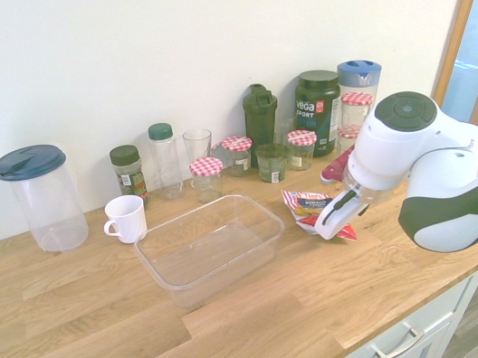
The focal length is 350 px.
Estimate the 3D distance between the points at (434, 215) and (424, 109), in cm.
12.9
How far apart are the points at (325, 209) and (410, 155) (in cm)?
16.0
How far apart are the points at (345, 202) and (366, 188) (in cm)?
4.3
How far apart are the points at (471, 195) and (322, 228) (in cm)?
24.6
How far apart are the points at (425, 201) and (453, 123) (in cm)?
10.6
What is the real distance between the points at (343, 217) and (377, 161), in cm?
12.6
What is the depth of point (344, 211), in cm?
57.1
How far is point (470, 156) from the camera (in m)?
0.433
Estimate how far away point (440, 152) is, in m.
0.450
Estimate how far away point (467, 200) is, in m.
0.382
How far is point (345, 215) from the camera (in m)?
0.573
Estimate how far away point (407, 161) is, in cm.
46.5
